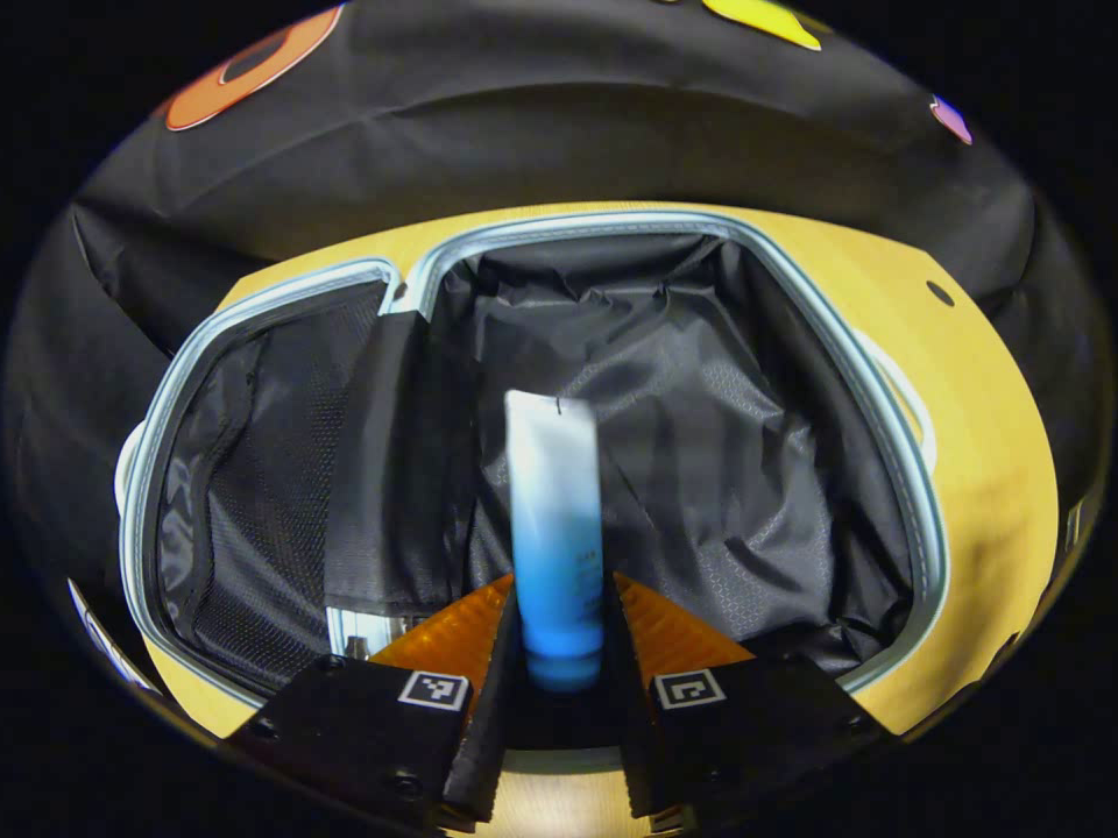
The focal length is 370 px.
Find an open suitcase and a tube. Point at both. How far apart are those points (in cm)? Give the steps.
Open suitcase: at (875, 384), depth ≈ 14.0 cm
Tube: at (554, 524), depth ≈ 11.4 cm
Gap in the image plane ≈ 16.9 cm
Depth gap = 14.0 - 11.4 = 2.6 cm
Total distance = √(gap in the image plane² + depth gap²) = √(16.9² + 2.6²) = 17.1 cm
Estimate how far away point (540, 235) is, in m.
0.226
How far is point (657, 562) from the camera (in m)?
0.174
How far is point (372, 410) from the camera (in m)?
0.149
